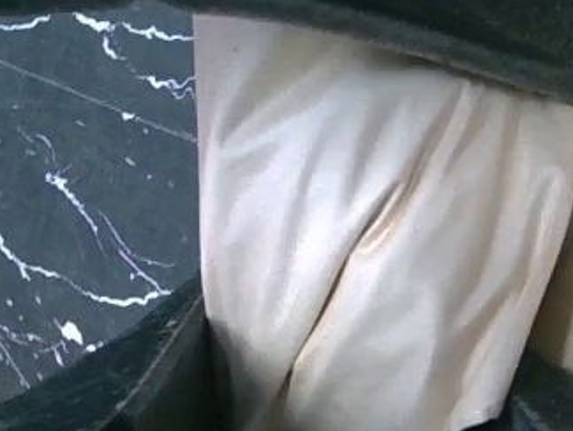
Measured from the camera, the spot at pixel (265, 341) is 10.5 cm away.
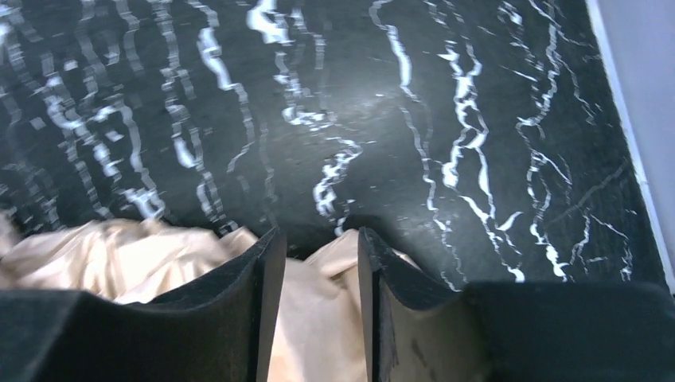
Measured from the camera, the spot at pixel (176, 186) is 30.0 cm away.
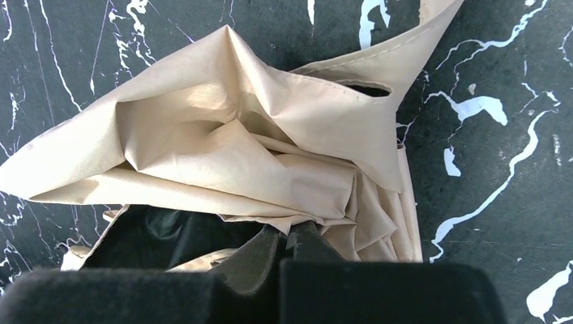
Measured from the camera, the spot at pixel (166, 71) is 9.8 cm away.
